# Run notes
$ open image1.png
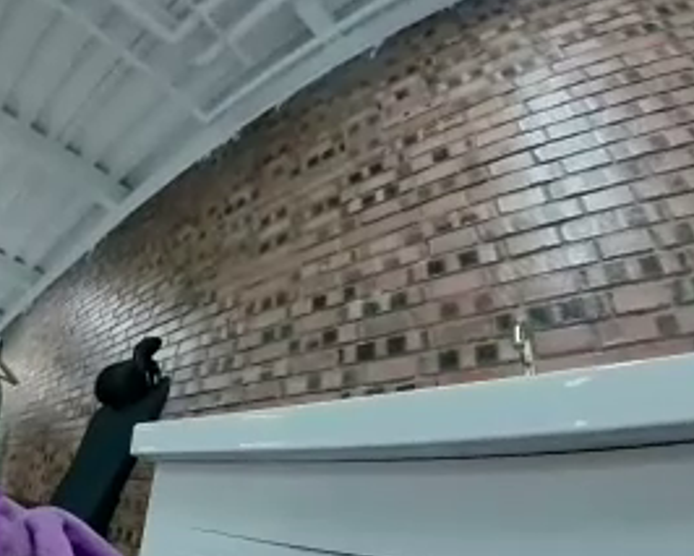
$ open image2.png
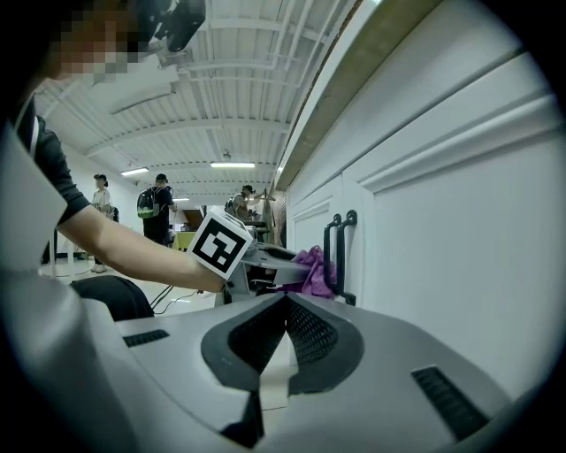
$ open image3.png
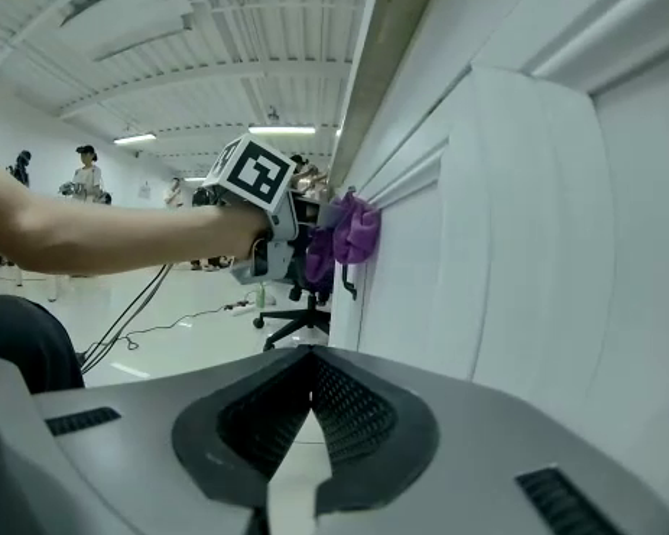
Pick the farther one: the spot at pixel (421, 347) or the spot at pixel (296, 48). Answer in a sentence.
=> Looking at the spot at pixel (421, 347) and the spot at pixel (296, 48), the one further back is the spot at pixel (296, 48).
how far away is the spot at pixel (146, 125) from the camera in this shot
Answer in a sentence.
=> The spot at pixel (146, 125) is at a depth of 3.01 m.
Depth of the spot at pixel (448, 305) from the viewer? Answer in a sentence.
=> The spot at pixel (448, 305) is at a depth of 0.12 m.
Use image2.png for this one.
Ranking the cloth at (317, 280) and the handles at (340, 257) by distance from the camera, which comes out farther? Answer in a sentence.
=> Comparing how far the cloth at (317, 280) and the handles at (340, 257) are from the camera, the farther is the cloth.
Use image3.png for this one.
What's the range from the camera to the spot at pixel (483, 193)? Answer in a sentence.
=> From where the picture was taken, the spot at pixel (483, 193) is about 0.09 m away.
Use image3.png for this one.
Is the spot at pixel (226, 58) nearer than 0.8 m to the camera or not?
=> no
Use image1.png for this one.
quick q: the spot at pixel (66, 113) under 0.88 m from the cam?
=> no
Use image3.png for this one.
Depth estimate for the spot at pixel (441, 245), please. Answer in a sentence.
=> Along the camera's viewing axis, the spot at pixel (441, 245) is 0.13 m out.
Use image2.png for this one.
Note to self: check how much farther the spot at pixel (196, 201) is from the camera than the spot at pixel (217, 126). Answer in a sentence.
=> Along the optical axis, the spot at pixel (196, 201) is offset behind the spot at pixel (217, 126) by 3.12 m.
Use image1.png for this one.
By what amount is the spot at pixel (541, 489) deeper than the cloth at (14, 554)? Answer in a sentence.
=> The depth of the spot at pixel (541, 489) exceeds that of the cloth at (14, 554) by 0.21 m.
